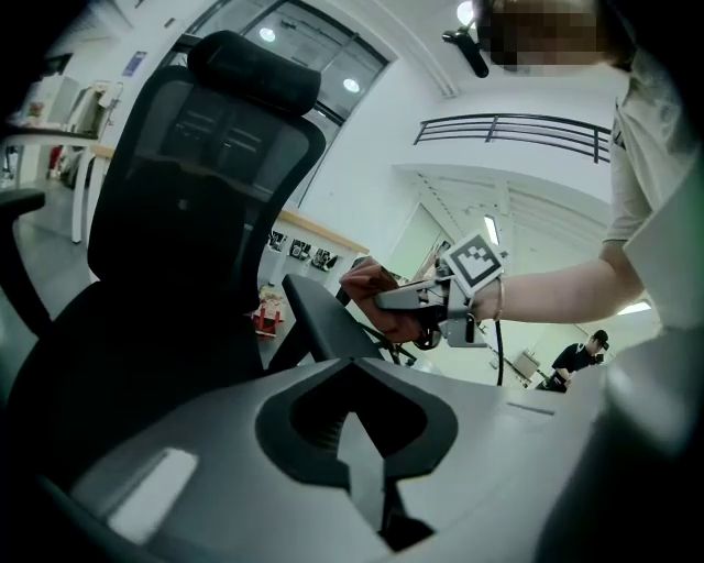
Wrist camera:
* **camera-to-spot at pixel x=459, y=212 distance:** 361 cm.
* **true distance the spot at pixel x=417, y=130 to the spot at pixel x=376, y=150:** 114 cm.
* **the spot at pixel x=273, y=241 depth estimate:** 245 cm.
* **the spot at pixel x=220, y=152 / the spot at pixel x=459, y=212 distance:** 470 cm.
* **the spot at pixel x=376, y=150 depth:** 256 cm.
